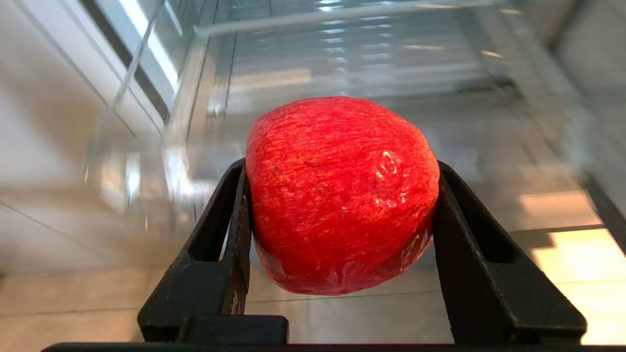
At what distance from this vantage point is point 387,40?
482 millimetres

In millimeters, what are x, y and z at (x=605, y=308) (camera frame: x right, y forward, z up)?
(941, 1004, -426)

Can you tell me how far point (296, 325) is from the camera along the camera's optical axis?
3.410ft

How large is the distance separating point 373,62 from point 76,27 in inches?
15.71

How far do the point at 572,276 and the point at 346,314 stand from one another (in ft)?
2.599

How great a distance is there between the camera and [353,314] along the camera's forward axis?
1.065m

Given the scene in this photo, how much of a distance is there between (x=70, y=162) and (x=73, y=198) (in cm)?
14.6

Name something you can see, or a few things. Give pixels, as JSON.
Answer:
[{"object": "fruit", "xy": [340, 193]}]

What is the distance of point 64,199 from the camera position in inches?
28.11

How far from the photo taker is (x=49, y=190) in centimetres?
68.2

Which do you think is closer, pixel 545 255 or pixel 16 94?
pixel 16 94

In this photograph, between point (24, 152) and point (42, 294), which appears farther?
point (42, 294)

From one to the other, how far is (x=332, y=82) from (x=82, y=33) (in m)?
0.336

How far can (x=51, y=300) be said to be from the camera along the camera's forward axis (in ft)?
4.306

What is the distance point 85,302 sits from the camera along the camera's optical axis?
127.1cm

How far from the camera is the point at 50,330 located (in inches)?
48.91

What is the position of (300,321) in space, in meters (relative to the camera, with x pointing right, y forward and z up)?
(-0.048, 1.056, -0.488)
